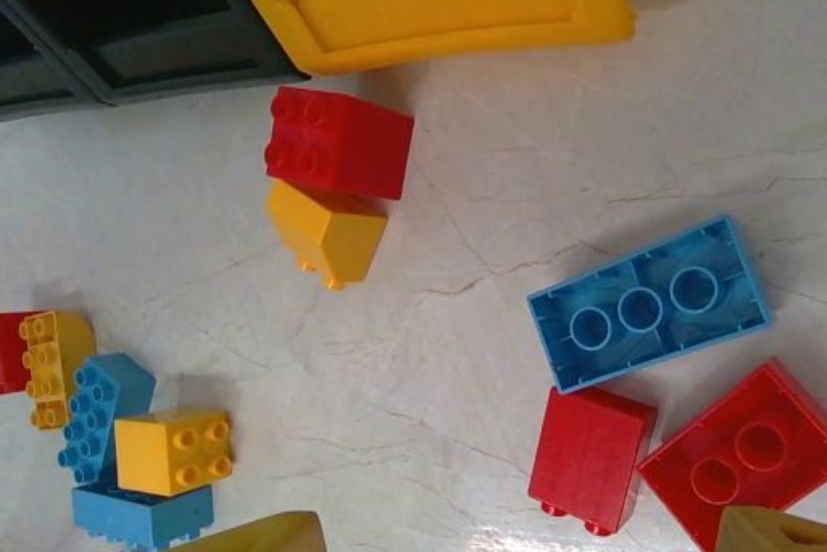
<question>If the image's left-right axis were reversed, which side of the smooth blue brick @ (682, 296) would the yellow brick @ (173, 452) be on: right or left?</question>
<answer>right</answer>
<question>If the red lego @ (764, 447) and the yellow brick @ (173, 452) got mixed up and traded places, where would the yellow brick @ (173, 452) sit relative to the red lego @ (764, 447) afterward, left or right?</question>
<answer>right</answer>
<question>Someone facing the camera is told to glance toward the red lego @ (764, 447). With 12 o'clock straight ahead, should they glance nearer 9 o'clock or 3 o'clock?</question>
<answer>9 o'clock</answer>
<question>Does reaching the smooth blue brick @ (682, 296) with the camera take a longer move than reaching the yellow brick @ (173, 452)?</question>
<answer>no</answer>
